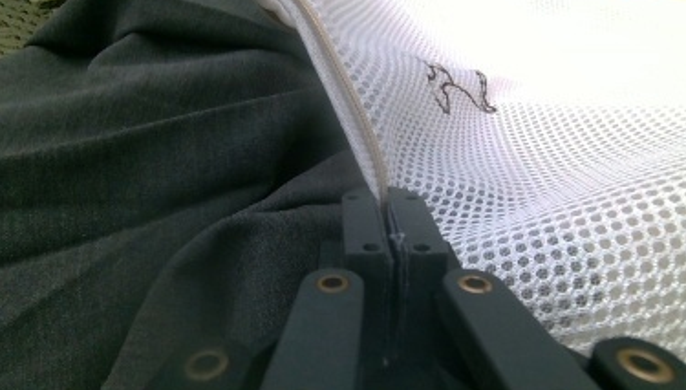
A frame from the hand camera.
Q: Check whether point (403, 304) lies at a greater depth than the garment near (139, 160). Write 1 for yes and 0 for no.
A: 0
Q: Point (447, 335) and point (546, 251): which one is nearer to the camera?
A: point (447, 335)
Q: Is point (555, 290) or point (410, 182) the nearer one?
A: point (555, 290)
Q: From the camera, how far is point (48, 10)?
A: 9 inches
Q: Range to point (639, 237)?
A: 4 inches
